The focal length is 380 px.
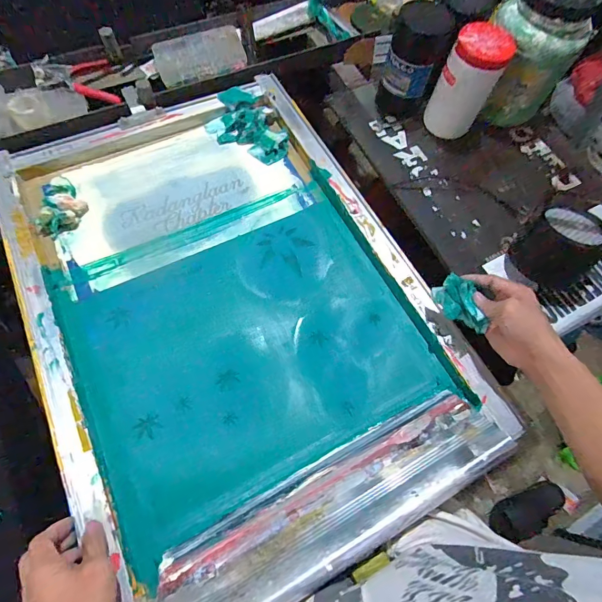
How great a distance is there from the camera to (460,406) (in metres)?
0.48

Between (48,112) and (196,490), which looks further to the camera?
(48,112)

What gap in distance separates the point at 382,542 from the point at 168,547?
0.791 feet

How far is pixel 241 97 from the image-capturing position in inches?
28.24

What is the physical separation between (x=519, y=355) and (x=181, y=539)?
0.45m

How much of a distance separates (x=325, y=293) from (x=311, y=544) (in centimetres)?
32.1

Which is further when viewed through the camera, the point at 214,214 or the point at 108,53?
the point at 108,53

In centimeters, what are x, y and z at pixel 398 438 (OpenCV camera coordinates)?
(12.0, 17.0, 46.8)

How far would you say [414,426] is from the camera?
1.554 feet

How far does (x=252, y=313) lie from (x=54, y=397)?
27.1cm

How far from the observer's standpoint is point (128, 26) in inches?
29.57

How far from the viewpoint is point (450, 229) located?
2.190 feet

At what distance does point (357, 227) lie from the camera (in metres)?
0.61

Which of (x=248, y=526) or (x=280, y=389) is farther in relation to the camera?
(x=280, y=389)

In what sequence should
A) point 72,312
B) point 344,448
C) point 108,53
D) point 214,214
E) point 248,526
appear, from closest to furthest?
point 248,526 → point 344,448 → point 72,312 → point 214,214 → point 108,53

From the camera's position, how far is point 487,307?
475 millimetres

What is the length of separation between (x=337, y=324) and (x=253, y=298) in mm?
133

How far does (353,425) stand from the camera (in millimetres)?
498

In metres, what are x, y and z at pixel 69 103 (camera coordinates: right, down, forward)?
(-0.434, -0.371, 0.707)

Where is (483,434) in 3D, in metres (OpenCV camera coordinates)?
(0.214, 0.156, 0.440)

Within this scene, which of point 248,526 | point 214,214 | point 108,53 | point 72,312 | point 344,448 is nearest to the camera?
point 248,526

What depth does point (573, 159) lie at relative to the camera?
3.082 ft

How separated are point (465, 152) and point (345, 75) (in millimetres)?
325
